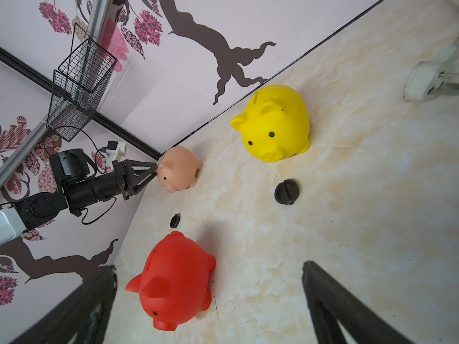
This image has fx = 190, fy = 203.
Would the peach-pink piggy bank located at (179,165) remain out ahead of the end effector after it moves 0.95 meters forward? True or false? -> false
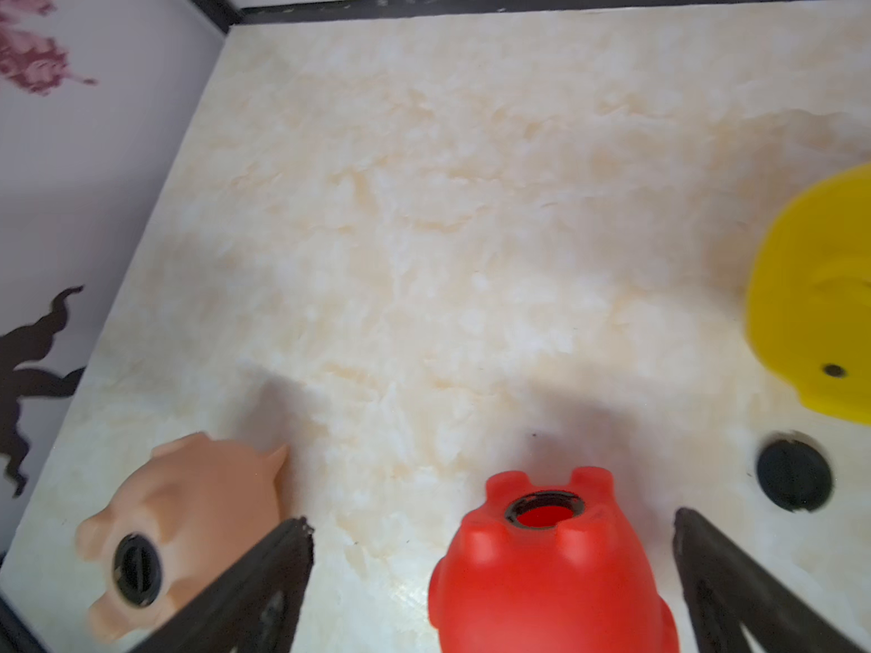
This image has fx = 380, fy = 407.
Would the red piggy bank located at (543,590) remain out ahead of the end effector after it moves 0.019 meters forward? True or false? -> true
